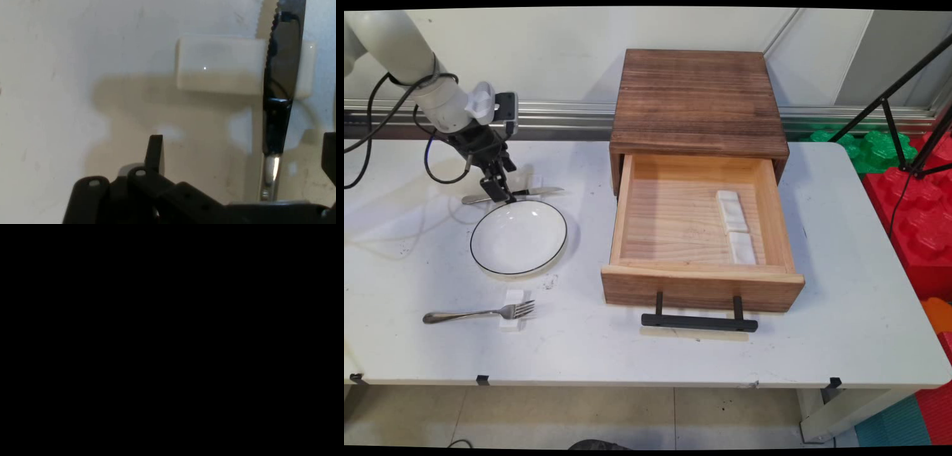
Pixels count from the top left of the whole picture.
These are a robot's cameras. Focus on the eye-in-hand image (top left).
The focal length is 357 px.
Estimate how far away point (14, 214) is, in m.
0.241
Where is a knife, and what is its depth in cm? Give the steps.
Location: (281, 75)
Opposite edges: (266, 67), (297, 71)
Size in pixels = √((297 - 266)² + (71 - 67)²) = 31 px
True size ≈ 1.7 cm
Depth = focal length × true size / size in pixels = 357 × 1.7 / 31 = 19.6 cm
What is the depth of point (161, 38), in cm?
22.1
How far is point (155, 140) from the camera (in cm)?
16.5
